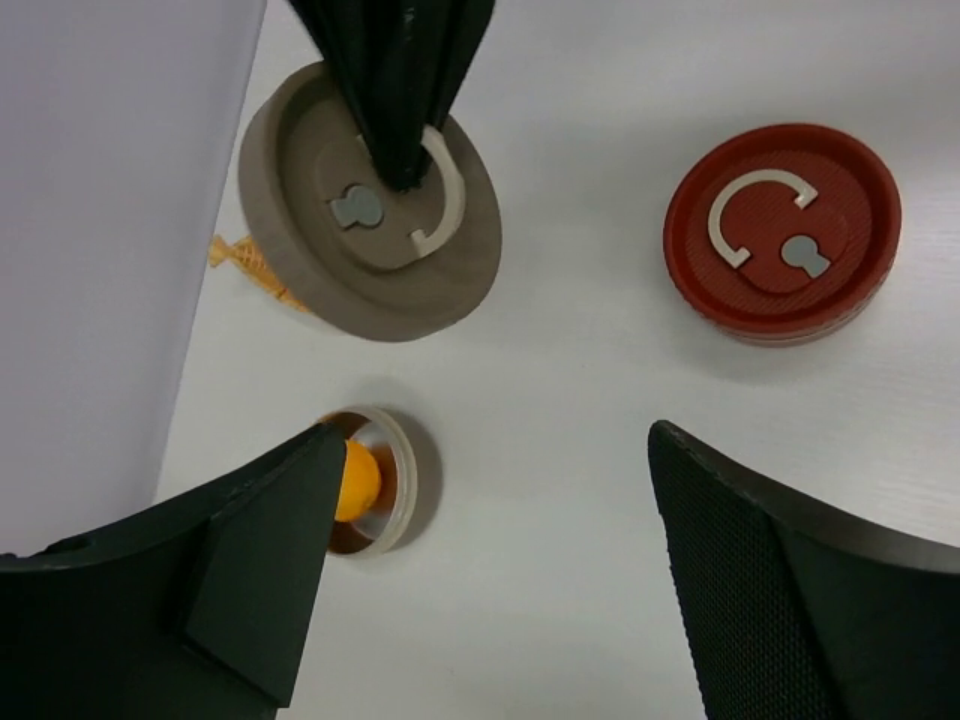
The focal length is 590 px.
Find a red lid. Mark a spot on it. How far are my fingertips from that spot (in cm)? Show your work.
Where the fingertips would meet: pixel (491, 436), depth ~ 14.9 cm
Red lid: pixel (782, 228), depth ~ 30.5 cm
Ahead = object depth - fingertip depth = 30.5 - 14.9 = 15.6 cm
Right of the fingertips ~ 15.4 cm
Down from the fingertips ~ -8.8 cm
Straight-line distance = sqrt(ahead**2 + right**2 + down**2) = sqrt(15.6**2 + 15.4**2 + (-8.8)**2) = 23.6 cm
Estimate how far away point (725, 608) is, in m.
0.097
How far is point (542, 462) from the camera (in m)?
0.420
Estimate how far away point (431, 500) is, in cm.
46.2
